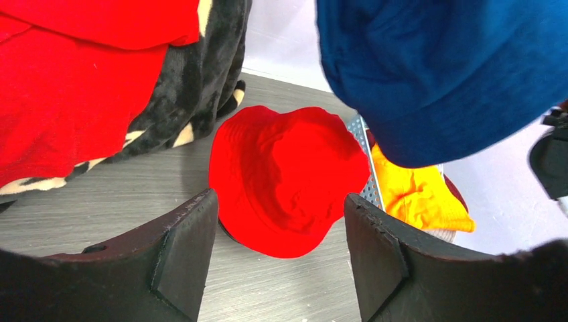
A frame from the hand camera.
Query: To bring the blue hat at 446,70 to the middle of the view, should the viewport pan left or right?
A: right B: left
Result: A
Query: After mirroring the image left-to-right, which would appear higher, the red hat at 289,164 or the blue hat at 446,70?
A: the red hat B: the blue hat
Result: B
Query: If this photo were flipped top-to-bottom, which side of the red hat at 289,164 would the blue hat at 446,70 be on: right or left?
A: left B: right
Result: B
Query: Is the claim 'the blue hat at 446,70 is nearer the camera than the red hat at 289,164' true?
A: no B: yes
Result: B
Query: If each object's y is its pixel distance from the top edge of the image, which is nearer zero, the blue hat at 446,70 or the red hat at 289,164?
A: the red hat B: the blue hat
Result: B
